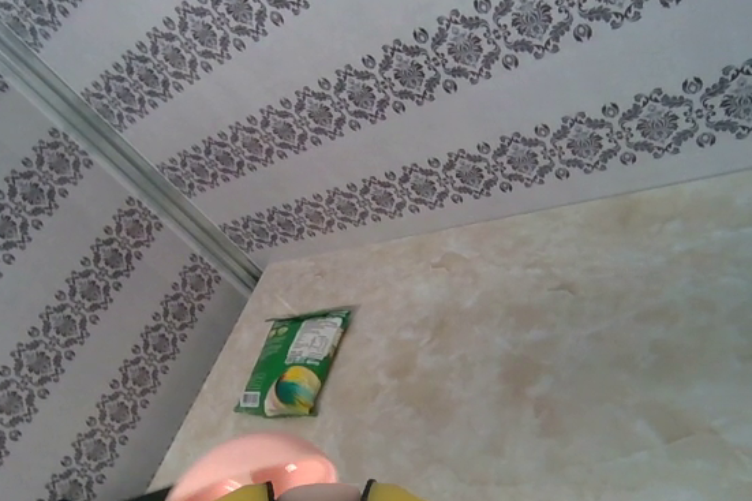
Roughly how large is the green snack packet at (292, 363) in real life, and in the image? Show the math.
True size: about 14.5 cm
Endpoints: (273, 417), (311, 313)
Size in the image = sqrt((311 - 273)^2 + (417 - 313)^2) = 111 px
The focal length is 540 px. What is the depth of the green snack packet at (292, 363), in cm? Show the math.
Distance from the camera = focal length * true size / size in the image = 540 * 14.5 / 111 = 70.5 cm
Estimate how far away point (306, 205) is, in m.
0.743
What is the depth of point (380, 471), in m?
0.512
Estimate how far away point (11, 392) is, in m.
0.674
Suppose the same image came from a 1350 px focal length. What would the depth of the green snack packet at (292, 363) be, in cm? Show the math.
Distance from the camera = focal length * true size / size in the image = 1350 * 14.5 / 111 = 176.4 cm
